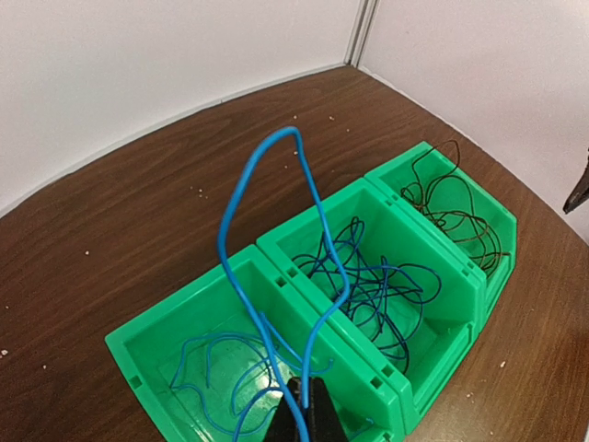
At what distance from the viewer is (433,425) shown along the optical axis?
0.222m

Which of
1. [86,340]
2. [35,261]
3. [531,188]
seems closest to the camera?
[86,340]

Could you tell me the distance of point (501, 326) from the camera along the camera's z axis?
0.961ft

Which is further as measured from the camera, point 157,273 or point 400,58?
point 400,58

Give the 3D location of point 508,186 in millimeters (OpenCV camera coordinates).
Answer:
(360, -77, 455)

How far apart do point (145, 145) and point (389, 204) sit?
1.040 feet

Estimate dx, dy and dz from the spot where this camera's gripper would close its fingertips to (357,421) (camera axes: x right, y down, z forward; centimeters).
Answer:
(4.3, 9.8, 11.8)

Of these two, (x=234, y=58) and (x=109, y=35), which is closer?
(x=109, y=35)

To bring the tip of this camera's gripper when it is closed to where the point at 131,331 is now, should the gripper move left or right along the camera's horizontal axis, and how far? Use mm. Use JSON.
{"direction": "left", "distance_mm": 104}

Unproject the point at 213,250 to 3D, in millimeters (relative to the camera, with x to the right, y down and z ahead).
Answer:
(-87, 19, 295)

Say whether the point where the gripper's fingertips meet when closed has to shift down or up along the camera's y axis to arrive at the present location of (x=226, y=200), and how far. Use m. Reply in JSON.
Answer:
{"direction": "up", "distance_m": 0.086}

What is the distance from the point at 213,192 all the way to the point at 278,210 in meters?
0.076

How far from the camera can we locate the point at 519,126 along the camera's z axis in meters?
0.468

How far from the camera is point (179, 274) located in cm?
27.3

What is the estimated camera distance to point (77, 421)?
17.4 centimetres

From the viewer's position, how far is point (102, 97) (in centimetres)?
31.8

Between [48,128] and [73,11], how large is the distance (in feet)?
0.478

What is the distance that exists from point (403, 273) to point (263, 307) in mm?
129

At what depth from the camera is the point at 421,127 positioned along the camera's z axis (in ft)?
1.658

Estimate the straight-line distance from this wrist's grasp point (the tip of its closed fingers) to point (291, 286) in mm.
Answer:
107

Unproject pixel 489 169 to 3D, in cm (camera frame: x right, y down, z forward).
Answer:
(32.9, -10.7, 47.2)

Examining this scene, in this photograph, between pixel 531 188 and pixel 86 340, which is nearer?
pixel 86 340

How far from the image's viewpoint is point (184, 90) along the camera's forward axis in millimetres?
412

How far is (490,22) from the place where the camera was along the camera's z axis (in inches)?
15.89

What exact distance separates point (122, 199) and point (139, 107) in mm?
152

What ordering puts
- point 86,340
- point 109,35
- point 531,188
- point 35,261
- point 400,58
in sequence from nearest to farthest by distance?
point 86,340 → point 35,261 → point 109,35 → point 531,188 → point 400,58

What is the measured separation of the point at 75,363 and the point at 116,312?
6.2 centimetres
